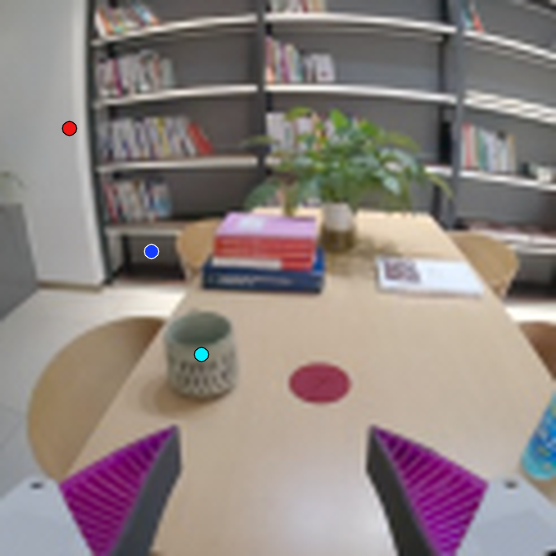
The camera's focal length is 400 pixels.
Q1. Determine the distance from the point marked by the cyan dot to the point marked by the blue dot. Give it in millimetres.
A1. Approx. 2462 mm.

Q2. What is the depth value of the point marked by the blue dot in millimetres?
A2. Approx. 2787 mm.

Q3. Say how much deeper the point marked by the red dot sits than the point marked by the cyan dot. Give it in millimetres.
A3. Approx. 1562 mm.

